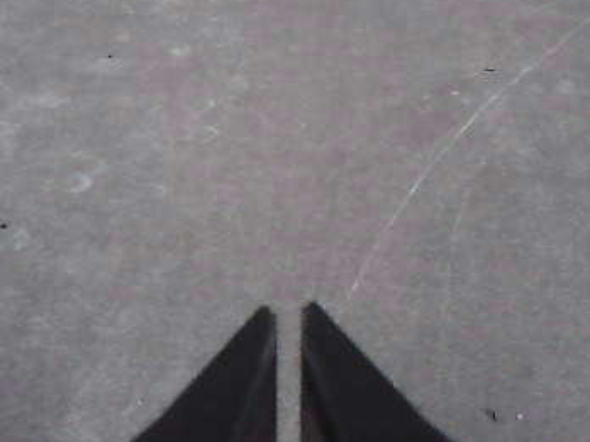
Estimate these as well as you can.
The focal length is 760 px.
In this image, the point at (x=83, y=63) is behind the point at (x=182, y=397) by roughly 343 mm.
In this image, the point at (x=365, y=141) is behind the point at (x=26, y=293) by roughly 98 mm.
The distance from the camera to the point at (x=350, y=136) is 393 mm.
